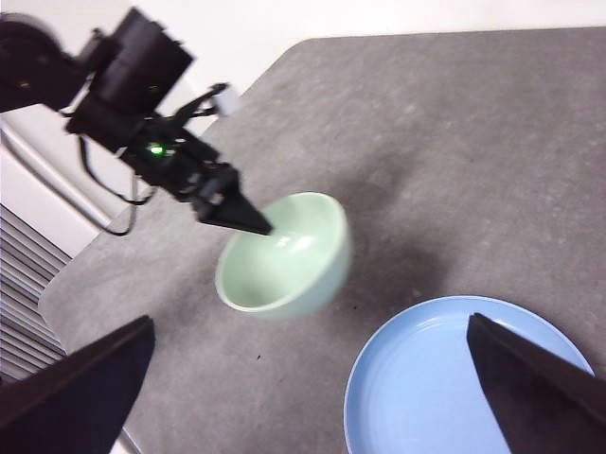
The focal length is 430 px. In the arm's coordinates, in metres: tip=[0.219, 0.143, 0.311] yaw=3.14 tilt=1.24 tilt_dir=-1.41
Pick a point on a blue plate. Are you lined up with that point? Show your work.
Blue plate: pixel (415, 399)
Where the gripper would land if it went straight down: below the picture
Gap right in the picture ~ -0.027 m
Gap up in the picture ~ 0.105 m
Picture right, in the arm's axes = (cos(yaw), sin(yaw)) = (cos(3.14), sin(3.14)) = (-1.000, 0.002)
Picture up, in the arm's axes = (-sin(yaw), cos(yaw)) = (-0.002, -1.000)
Move = gap right * picture right + gap up * picture up = -0.027 * (-1.000, 0.002) + 0.105 * (-0.002, -1.000) = (0.027, -0.105) m
Goal = tip + move = (0.219, 0.143) + (0.027, -0.105) = (0.246, 0.038) m
Length of the move = sqrt(0.027**2 + (-0.105)**2) = 0.108 m
Lined up (within 0.02 m)? 0.108 >= 0.02, so no
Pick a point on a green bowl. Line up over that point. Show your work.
Green bowl: pixel (282, 274)
Where the gripper would land if it went straight down: below the picture
Gap right in the picture ~ -0.121 m
Gap up in the picture ~ 0.217 m
Picture right, in the arm's axes = (cos(yaw), sin(yaw)) = (cos(3.14), sin(3.14)) = (-1.000, 0.002)
Picture up, in the arm's axes = (-sin(yaw), cos(yaw)) = (-0.002, -1.000)
Move = gap right * picture right + gap up * picture up = -0.121 * (-1.000, 0.002) + 0.217 * (-0.002, -1.000) = (0.121, -0.217) m
Goal = tip + move = (0.219, 0.143) + (0.121, -0.217) = (0.340, -0.074) m
Length of the move = sqrt(0.121**2 + (-0.217)**2) = 0.248 m
Lined up already (within 0.02 m)? 0.248 >= 0.02, so no
